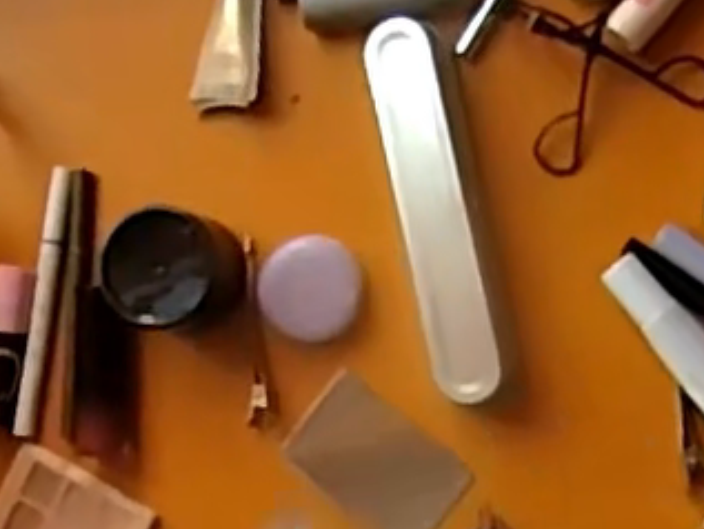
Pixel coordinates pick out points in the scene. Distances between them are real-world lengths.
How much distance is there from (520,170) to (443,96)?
0.047m

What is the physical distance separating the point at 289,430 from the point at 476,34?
0.194m

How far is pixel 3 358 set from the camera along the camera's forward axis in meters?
0.633

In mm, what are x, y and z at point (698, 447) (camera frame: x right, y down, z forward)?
(146, 77, 568)

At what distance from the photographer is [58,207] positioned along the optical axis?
25.16 inches

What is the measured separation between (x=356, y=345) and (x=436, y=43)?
0.138 meters

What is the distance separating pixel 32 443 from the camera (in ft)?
2.082

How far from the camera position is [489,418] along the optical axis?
589 millimetres

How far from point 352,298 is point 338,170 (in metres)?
0.059

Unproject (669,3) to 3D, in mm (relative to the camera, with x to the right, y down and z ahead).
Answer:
(135, -111, 581)

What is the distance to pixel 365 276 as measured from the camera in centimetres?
61.2

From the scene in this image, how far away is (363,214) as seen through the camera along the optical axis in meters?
0.615

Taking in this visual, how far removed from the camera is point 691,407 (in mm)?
569

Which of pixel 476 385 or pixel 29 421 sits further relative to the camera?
pixel 29 421

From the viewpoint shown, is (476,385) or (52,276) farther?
(52,276)

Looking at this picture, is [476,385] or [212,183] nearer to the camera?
[476,385]

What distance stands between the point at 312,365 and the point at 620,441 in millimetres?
140

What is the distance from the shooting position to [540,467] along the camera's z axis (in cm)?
58.3

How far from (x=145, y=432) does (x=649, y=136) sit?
26.1 cm

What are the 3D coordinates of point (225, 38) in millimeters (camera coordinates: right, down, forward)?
(-56, -101, 623)

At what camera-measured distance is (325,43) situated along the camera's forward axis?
622mm
